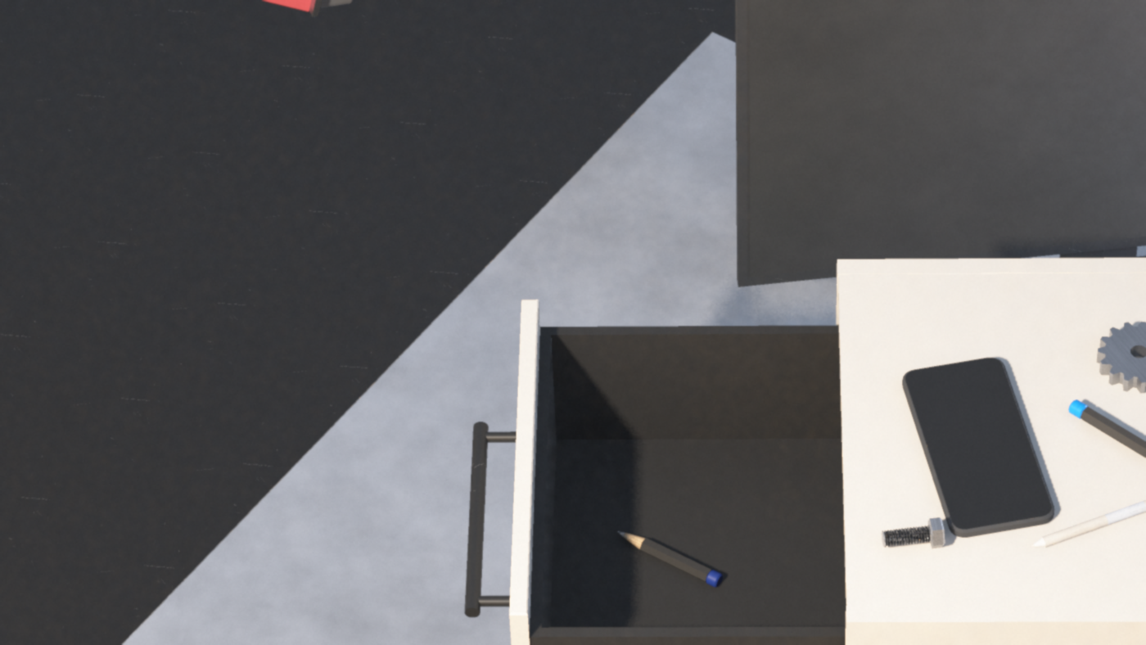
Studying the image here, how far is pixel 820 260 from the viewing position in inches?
134.99

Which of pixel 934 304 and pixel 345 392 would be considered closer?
pixel 934 304

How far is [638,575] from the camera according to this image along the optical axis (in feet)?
10.404

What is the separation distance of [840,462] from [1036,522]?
280 millimetres

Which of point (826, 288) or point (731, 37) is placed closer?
point (826, 288)

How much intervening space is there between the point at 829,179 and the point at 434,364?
0.383 metres

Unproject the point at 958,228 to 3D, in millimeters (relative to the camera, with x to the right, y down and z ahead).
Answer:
(294, -71, 3419)

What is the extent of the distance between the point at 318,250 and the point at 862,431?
60.31 inches

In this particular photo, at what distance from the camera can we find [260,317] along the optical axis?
444.5 centimetres

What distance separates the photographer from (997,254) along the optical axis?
344.6 centimetres

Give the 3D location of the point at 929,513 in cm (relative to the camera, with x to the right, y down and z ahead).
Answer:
(23.8, 12.8, 299.8)

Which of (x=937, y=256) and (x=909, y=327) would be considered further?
(x=937, y=256)

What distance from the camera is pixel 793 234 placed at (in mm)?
3404

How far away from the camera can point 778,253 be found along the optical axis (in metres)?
3.417

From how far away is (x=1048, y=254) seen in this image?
3.452 metres

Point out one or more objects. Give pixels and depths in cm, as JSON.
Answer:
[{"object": "phone", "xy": [977, 447], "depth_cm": 302.6}, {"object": "bolt", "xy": [916, 534], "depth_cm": 296.9}]

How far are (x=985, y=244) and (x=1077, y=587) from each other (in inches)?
21.17

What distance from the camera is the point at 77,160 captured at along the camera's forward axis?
181.18 inches
